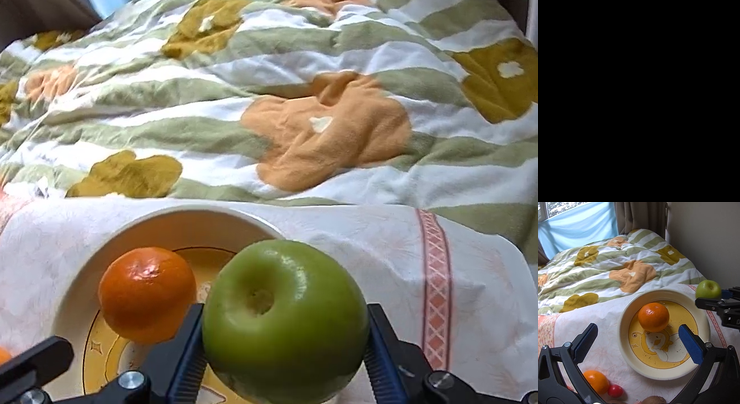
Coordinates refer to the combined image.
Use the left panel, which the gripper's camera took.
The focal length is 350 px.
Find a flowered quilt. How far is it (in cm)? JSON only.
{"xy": [283, 108], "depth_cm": 58.2}
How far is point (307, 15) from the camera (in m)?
0.666
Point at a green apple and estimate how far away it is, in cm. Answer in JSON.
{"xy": [286, 321], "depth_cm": 8.4}
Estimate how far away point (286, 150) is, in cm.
53.0
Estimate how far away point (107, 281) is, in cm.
18.6
